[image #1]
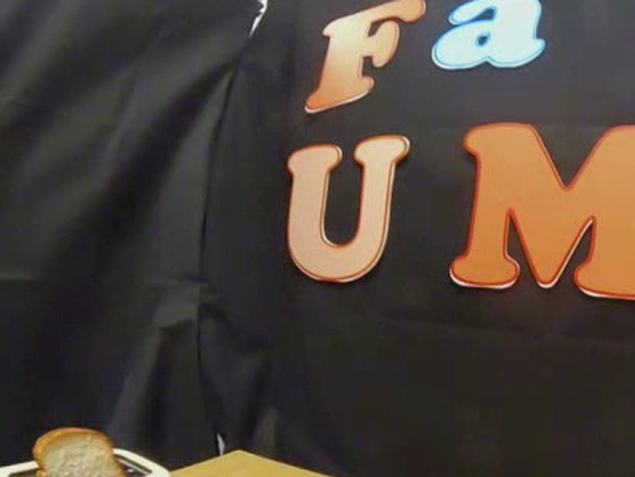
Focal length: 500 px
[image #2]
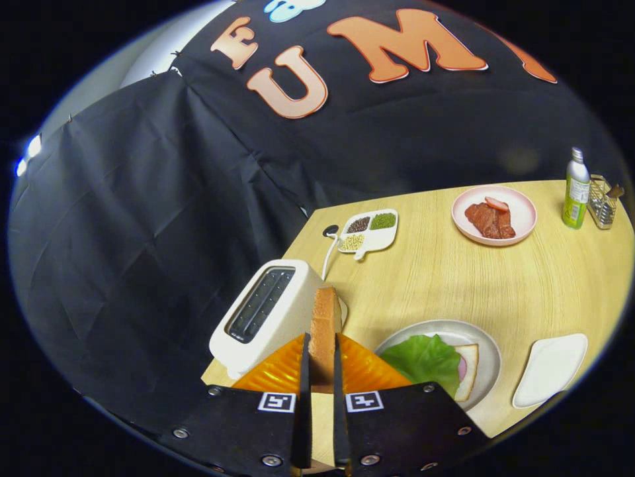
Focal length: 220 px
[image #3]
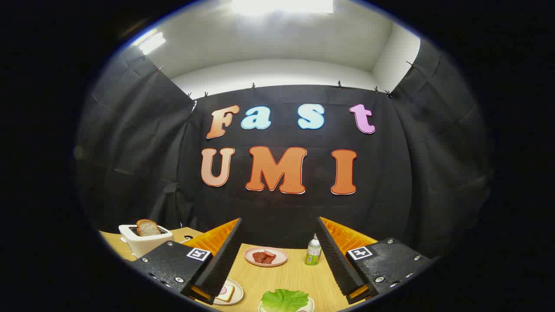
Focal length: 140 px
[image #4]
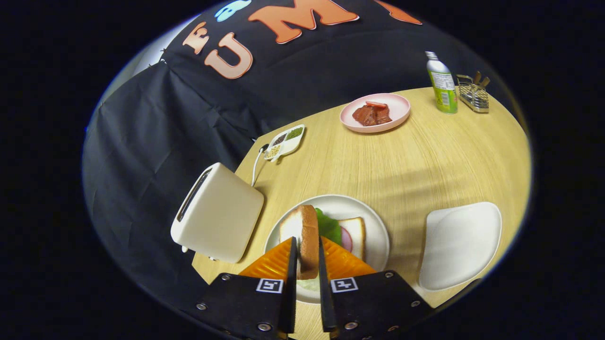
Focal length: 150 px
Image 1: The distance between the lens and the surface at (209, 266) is 1.324 metres.
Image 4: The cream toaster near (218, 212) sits 0.257 metres from the camera.
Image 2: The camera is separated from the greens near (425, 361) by 0.219 metres.
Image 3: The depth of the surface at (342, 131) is 0.933 metres.
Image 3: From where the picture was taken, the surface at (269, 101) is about 1.119 metres away.
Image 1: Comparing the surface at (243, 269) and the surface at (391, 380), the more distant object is the surface at (243, 269).
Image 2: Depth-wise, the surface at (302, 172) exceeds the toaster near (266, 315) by 0.728 metres.
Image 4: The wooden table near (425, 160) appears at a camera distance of 0.215 metres.
